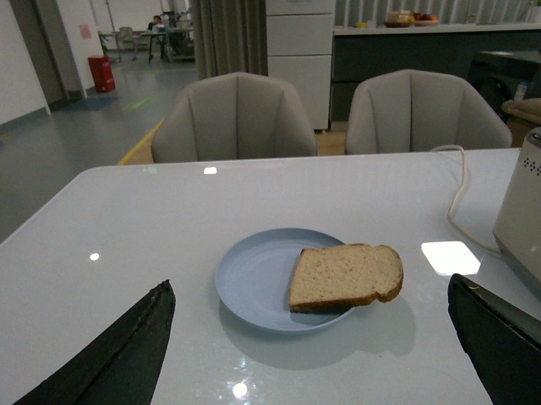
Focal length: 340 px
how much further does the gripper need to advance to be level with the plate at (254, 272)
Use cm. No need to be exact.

29cm.

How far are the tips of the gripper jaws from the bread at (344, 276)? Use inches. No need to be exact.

13in.

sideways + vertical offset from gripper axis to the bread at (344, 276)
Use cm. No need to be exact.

8cm right / 21cm down.

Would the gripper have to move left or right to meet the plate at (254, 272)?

Left.

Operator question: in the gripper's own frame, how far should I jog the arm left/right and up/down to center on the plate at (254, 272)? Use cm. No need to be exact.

3cm left / 25cm down.

